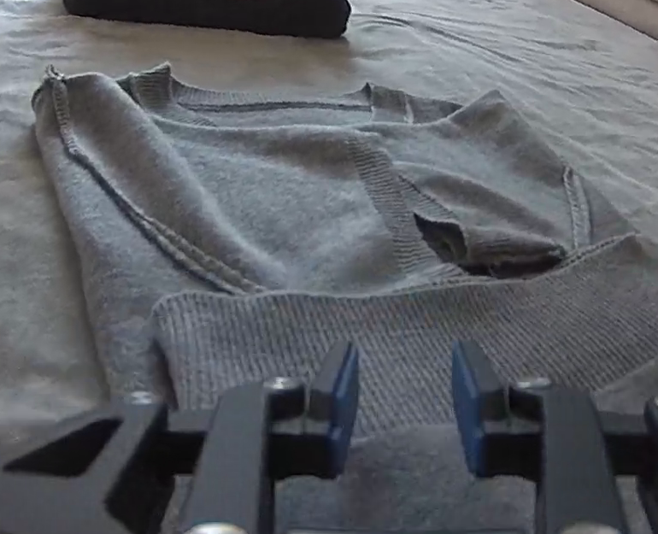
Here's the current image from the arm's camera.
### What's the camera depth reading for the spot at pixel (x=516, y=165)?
39.3 cm

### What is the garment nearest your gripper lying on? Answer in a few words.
A wrinkled, light greyish cloth surface

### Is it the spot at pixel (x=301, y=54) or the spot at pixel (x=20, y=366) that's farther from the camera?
The spot at pixel (x=301, y=54)

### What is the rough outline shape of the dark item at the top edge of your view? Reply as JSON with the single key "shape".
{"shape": "rectangular"}

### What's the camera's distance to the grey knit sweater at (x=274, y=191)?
30.4 cm

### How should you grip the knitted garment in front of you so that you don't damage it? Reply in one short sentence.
Pinch a fold of the fabric gently and lift slowly so the knit doesn't stretch or snag.

